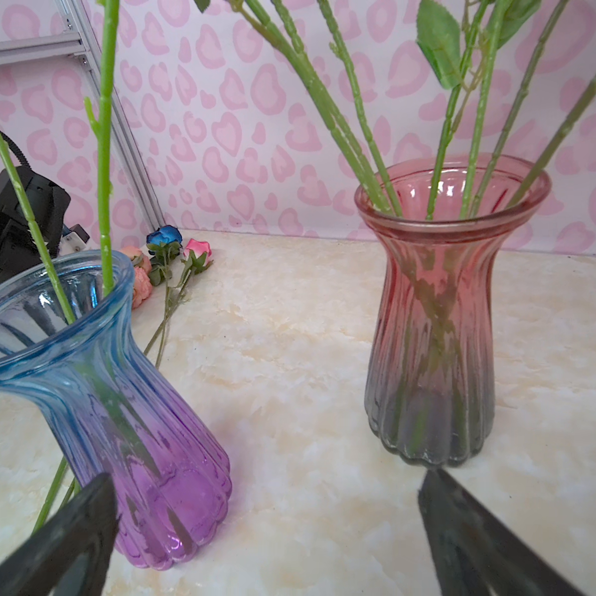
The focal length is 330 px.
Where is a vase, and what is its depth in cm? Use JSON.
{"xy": [126, 429], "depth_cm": 20.2}
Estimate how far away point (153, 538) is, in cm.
23.7
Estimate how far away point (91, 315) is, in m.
0.156
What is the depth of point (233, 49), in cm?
57.5
